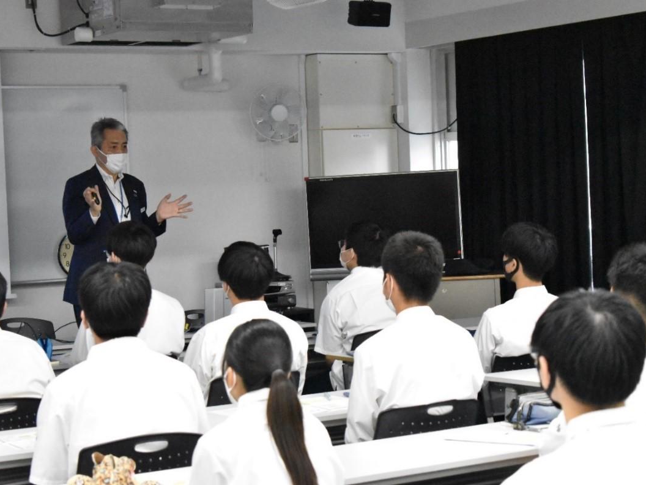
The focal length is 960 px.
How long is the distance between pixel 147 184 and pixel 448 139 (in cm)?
230

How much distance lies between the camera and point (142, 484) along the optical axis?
6.60 ft

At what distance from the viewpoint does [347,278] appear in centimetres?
484

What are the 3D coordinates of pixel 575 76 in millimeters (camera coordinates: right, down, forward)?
(1627, -1067, 6190)

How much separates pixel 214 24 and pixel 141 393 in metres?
3.28

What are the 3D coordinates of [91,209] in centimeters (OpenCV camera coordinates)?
(-121, -17, 498)

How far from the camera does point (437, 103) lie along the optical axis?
7.30 metres

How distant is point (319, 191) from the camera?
22.1ft

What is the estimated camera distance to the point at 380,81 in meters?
7.24

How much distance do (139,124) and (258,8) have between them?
3.76 feet

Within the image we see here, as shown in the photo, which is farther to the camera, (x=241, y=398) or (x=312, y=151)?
(x=312, y=151)

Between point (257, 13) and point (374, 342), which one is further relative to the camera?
point (257, 13)

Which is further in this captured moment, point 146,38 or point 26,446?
point 146,38

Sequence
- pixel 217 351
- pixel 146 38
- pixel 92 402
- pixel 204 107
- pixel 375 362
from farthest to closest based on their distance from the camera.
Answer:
pixel 204 107 > pixel 146 38 > pixel 217 351 > pixel 375 362 > pixel 92 402

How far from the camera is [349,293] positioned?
4.74m

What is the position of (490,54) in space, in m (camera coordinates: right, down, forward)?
(1.18, -1.31, 6.72)

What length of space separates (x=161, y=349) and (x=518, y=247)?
1.62 meters

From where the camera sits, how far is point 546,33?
635 cm

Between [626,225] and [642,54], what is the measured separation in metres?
1.04

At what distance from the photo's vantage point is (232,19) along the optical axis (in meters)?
5.39

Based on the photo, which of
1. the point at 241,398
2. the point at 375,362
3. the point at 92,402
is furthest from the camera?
the point at 375,362

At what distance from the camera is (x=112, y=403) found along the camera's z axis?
247 centimetres

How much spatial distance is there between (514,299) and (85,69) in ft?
11.6
